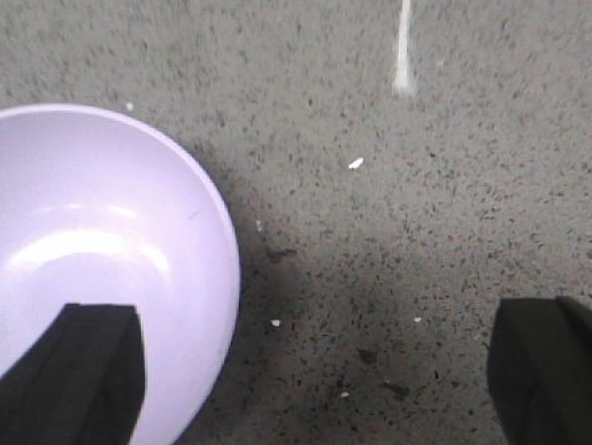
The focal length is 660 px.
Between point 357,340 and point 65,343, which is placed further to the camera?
point 357,340

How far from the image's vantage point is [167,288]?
10.18 inches

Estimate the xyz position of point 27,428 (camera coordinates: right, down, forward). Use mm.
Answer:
(-32, 24, 82)

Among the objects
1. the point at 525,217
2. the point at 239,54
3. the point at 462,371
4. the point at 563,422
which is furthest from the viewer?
the point at 239,54

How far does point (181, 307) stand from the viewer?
0.824 feet

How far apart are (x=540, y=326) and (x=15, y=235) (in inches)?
8.65

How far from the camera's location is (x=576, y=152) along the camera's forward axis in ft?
0.99

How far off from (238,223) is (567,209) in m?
0.14

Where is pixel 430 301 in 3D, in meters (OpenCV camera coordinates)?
(0.056, 0.033, 0.278)

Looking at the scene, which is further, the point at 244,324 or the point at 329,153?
the point at 329,153

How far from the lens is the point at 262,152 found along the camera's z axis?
29.7 cm

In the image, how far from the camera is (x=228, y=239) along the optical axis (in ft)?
0.73

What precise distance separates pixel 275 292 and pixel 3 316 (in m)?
0.10

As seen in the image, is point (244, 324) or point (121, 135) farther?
point (244, 324)

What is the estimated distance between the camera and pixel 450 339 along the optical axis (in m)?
0.27

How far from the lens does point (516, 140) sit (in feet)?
0.99

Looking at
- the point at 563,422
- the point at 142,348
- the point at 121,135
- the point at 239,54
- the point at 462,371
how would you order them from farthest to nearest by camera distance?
the point at 239,54, the point at 462,371, the point at 121,135, the point at 142,348, the point at 563,422

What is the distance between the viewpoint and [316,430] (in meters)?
0.26

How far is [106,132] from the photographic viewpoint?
0.24 m

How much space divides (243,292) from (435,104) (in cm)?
12.5

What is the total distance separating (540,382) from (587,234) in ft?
0.71

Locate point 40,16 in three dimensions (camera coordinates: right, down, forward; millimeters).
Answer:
(-122, -98, 317)

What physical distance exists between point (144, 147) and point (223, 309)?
2.68 inches
